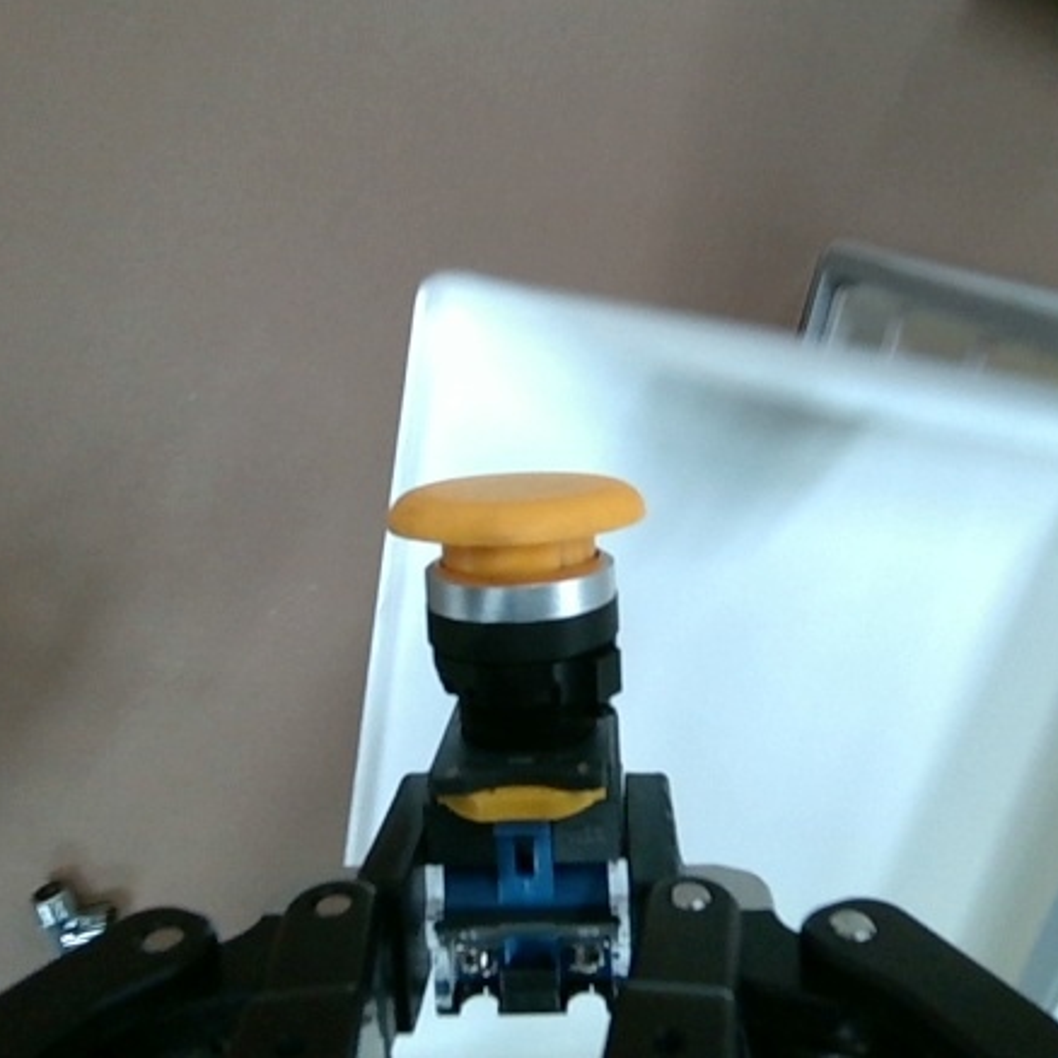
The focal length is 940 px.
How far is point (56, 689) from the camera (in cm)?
48.6
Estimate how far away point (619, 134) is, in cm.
40.3
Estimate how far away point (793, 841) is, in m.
0.28
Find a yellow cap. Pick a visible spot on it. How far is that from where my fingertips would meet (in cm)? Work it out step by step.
Where the fingertips would meet: at (533, 822), depth: about 16.4 cm
Yellow cap: at (510, 527), depth: about 13.5 cm
Forward = object depth - fingertip depth = 13.5 - 16.4 = -2.9 cm
Right of the fingertips: about -0.1 cm
Down from the fingertips: about -5.3 cm
Straight-line distance = sqrt(forward^2 + right^2 + down^2) = sqrt((-2.9)^2 + (-0.1)^2 + (-5.3)^2) = 6.0 cm
